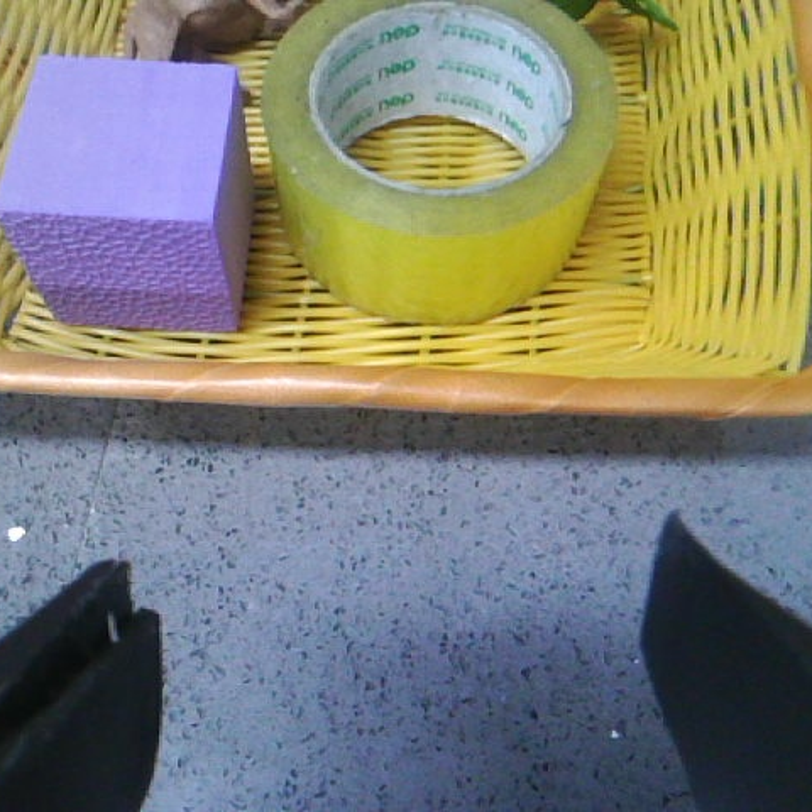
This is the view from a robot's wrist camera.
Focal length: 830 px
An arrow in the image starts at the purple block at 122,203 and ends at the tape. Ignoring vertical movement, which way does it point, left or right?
right
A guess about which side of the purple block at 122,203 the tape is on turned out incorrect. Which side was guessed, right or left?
left
